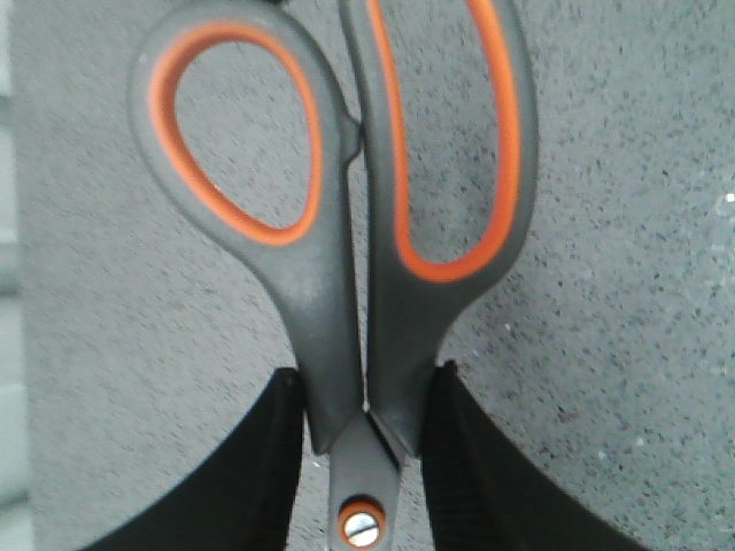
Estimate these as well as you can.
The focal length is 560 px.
Question: Estimate depth: the spot at pixel column 303, row 251.
Answer: 4.3 inches.

Question: Estimate depth: the spot at pixel column 32, row 442.
Answer: 16.9 inches.

Question: Estimate depth: the spot at pixel column 678, row 138.
Answer: 9.8 inches.

Question: Estimate depth: the spot at pixel column 198, row 480.
Answer: 3.0 inches.

Question: Estimate depth: the spot at pixel column 218, row 334.
Answer: 14.0 inches.

Question: Estimate depth: the spot at pixel column 61, row 220.
Answer: 16.4 inches.

Question: In this image, is the spot at pixel column 74, row 233 over 20 inches away from the camera? True or false?
Answer: False.

Question: So how far is the spot at pixel column 678, row 138 from the spot at pixel column 61, row 220?
Answer: 15.6 inches.

